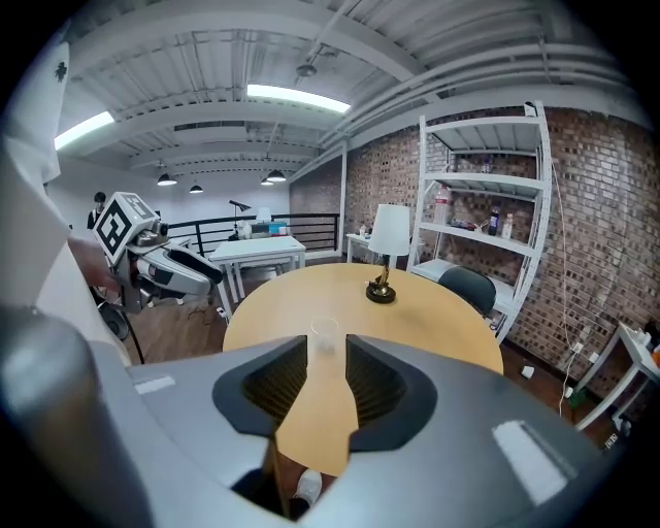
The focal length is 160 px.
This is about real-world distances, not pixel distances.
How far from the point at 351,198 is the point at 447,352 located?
122.74 inches

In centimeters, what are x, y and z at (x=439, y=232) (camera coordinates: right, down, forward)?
(127.8, -35.7, 157.4)

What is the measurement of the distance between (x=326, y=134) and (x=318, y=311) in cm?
349.3

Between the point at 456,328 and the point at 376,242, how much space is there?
0.423 meters

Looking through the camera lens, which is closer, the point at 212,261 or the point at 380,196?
the point at 212,261

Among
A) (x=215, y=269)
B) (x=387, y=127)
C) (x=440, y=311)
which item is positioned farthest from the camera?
(x=387, y=127)

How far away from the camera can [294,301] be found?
60.8 centimetres

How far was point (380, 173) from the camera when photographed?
2.271m

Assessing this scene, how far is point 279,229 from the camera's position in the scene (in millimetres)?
1893

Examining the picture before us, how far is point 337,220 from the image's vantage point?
3411 millimetres

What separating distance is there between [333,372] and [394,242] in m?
0.433

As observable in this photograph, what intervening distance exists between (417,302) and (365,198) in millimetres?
2484

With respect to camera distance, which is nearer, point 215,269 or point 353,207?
point 215,269

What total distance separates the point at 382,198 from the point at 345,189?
1.050m

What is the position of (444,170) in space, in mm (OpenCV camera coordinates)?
(1220, -982, 1284)

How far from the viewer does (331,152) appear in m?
3.193

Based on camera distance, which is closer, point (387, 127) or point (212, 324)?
point (212, 324)

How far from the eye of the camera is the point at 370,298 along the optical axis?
2.055 ft

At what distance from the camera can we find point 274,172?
359.1 centimetres

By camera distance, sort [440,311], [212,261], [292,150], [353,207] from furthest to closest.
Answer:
[292,150], [353,207], [212,261], [440,311]

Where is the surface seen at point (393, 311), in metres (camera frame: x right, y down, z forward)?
(0.240, 0.183, 0.549)

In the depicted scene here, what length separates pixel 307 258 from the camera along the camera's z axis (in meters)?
3.405

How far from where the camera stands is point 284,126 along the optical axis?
2581mm
